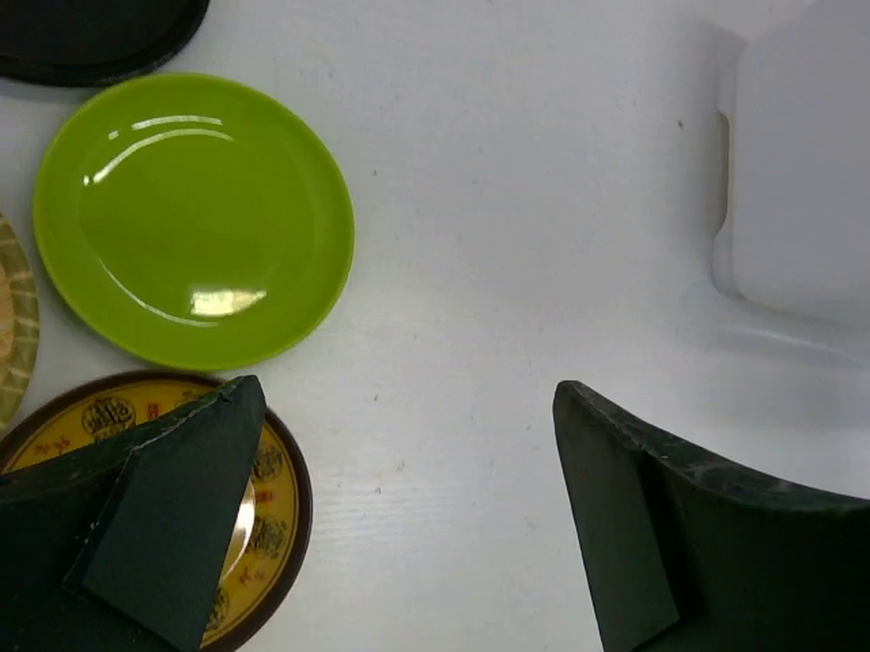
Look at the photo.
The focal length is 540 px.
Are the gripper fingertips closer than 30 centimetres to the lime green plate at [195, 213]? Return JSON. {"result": true}
